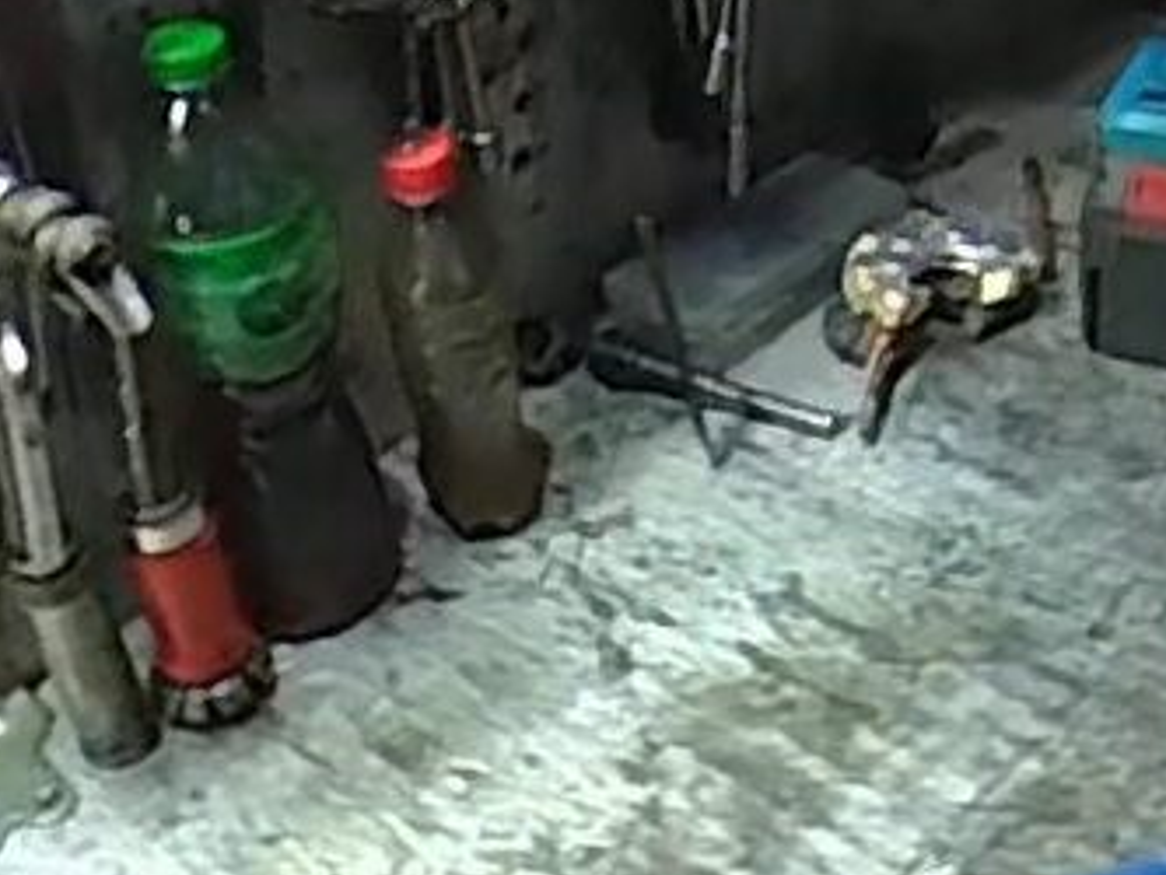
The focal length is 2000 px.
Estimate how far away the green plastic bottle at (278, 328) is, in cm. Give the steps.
Edge pixels: (175, 20), (352, 627)
Physical size ≈ 25.3 cm
Apparent size = √((352 − 175)² + (627 − 20)²) = 632 px
Distance from the camera = focal length × physical size ÷ apparent size = 2000 × 25.3 ÷ 632 = 80.1 cm
